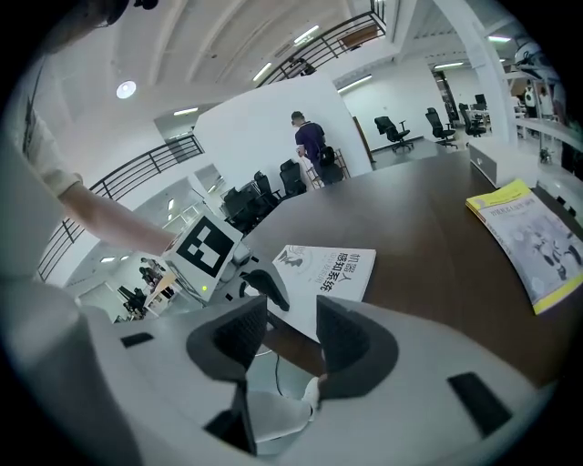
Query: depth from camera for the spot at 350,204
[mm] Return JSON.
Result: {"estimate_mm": 468}
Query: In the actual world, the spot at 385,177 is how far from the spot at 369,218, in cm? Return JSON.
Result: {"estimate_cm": 31.0}
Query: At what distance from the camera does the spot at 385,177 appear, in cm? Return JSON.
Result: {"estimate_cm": 49.6}
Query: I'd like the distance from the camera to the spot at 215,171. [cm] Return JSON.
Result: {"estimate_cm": 422.5}
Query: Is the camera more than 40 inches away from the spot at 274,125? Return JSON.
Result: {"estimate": true}
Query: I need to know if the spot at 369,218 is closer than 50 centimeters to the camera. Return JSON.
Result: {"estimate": true}
